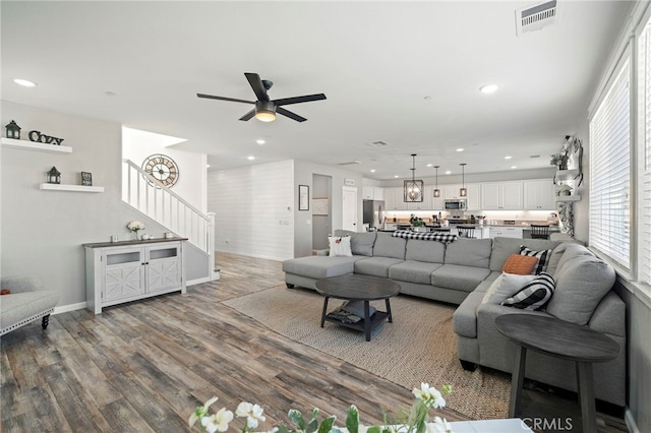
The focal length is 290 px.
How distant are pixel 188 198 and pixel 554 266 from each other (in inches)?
261

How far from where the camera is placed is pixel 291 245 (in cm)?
758

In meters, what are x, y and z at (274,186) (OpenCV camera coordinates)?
(-1.39, -0.81, 7.97)

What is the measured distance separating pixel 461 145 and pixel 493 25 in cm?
423

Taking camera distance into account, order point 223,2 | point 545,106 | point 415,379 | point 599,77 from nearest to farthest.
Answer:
point 223,2, point 415,379, point 599,77, point 545,106

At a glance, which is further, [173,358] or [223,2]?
[173,358]

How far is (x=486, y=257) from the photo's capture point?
14.8 feet

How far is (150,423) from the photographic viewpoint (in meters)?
1.92

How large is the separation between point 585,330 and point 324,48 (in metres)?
2.75

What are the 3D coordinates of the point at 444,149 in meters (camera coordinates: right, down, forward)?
(2.60, -1.46, 6.46)

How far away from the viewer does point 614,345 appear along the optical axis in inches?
66.9

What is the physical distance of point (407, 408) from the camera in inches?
79.8

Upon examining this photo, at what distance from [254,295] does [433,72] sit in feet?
12.8

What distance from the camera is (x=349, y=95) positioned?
11.3ft

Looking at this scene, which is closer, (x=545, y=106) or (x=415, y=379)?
(x=415, y=379)

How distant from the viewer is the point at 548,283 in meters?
2.34

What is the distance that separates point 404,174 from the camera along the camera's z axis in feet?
35.3

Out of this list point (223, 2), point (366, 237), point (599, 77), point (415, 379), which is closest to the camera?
point (223, 2)

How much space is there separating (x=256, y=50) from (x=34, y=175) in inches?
140

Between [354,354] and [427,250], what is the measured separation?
9.06 ft

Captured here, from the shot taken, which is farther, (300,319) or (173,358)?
(300,319)

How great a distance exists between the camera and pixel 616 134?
2471mm

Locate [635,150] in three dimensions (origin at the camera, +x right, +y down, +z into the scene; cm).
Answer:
(205, -43, 195)
